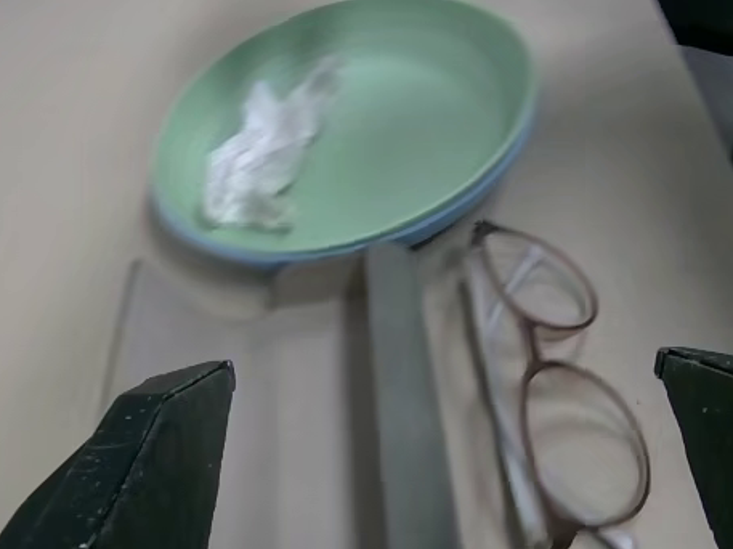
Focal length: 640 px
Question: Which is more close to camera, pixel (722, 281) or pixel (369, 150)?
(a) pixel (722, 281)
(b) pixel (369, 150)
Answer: a

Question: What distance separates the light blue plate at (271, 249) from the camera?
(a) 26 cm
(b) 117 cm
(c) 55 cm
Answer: a

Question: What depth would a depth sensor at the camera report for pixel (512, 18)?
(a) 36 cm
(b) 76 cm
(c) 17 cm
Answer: a

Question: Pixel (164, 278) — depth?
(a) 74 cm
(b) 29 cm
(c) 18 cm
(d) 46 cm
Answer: b

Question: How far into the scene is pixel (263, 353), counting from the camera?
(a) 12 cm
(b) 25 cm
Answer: b

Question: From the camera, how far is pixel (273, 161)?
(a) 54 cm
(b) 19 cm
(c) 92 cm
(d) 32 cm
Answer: d

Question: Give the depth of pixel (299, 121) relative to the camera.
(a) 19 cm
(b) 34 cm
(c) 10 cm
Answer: b

